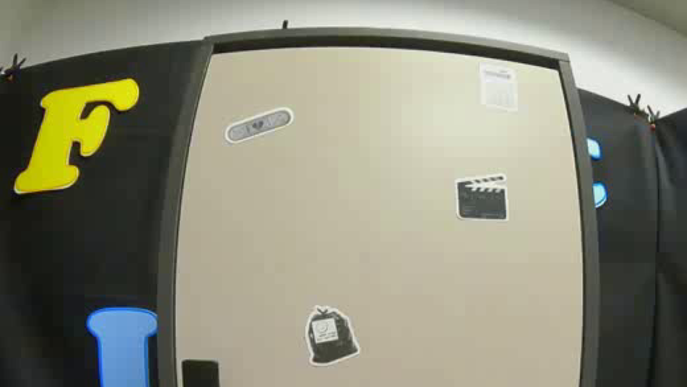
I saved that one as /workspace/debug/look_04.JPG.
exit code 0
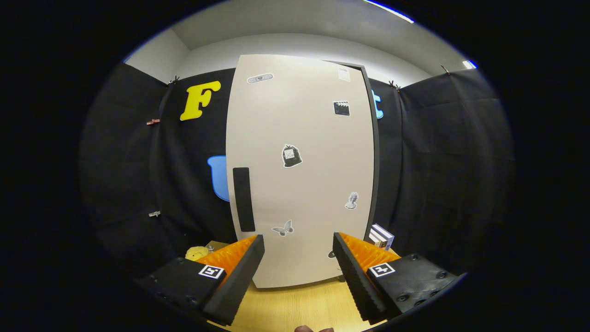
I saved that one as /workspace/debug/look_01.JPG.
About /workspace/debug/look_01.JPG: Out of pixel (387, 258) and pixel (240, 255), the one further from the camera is pixel (240, 255).
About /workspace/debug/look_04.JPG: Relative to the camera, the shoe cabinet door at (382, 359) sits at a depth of 31.2 cm.
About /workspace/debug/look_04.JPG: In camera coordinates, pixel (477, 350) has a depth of 31.1 cm.
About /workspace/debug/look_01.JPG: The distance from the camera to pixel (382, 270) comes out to 5.6 cm.
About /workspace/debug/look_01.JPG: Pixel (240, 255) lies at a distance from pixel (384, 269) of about 10.2 cm.
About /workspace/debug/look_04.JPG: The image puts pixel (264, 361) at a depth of 31.4 cm.
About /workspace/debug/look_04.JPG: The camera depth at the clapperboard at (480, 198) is 35.3 cm.
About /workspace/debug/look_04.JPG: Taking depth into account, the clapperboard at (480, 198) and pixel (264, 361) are 23.4 cm apart.
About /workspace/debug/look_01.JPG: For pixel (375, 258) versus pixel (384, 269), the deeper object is pixel (375, 258).
